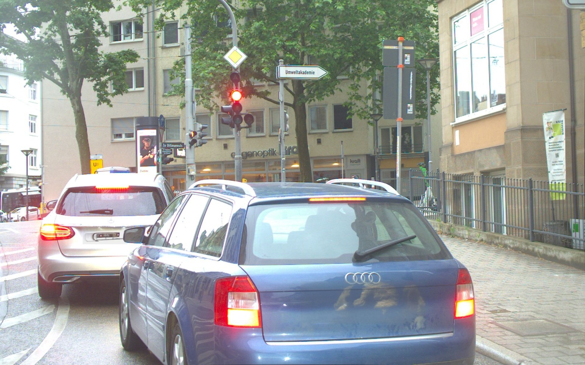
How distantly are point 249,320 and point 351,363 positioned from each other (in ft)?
1.92

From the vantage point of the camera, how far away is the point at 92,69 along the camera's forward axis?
53179mm

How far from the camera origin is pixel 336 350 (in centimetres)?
549

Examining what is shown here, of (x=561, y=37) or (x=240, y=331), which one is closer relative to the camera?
(x=240, y=331)

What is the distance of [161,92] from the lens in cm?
6334

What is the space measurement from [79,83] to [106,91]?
37.8 ft

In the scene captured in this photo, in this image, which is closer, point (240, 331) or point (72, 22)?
point (240, 331)

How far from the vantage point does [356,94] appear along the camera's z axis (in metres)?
57.6

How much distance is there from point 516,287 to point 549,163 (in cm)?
591

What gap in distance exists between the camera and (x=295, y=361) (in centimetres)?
544

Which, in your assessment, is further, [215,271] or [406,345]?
[215,271]

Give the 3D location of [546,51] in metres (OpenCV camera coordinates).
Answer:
(4.44, -2.19, 18.11)

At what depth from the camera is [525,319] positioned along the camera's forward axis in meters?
10.1

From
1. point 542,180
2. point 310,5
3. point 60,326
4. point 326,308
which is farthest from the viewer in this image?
point 310,5

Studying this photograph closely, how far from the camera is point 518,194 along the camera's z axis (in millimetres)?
18421

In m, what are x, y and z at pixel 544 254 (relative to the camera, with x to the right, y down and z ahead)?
(3.83, 1.13, 15.77)

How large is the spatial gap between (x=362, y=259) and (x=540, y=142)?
1291cm

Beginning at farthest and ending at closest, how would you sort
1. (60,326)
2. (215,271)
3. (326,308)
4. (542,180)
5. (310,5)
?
(310,5) > (542,180) > (60,326) > (215,271) > (326,308)

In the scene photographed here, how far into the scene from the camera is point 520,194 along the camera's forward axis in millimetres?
18308

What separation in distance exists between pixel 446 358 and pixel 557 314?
5.01 metres

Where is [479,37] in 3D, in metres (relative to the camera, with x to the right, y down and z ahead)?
(3.69, -2.74, 20.40)

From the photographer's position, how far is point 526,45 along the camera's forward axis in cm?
1814

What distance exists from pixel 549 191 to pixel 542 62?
2.22 metres
